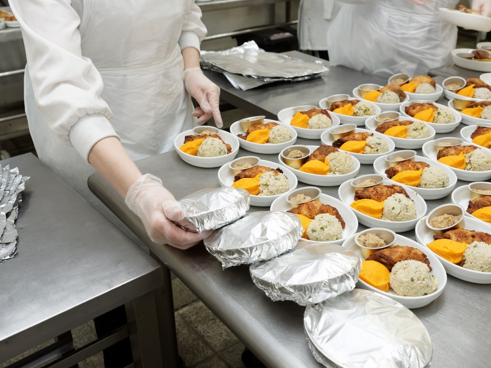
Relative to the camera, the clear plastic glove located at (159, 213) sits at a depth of 1008 millimeters.
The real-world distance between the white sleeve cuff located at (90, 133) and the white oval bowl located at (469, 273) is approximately 714 millimeters.
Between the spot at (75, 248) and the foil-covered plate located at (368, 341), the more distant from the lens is the spot at (75, 248).
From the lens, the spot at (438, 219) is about 1088 millimeters away.
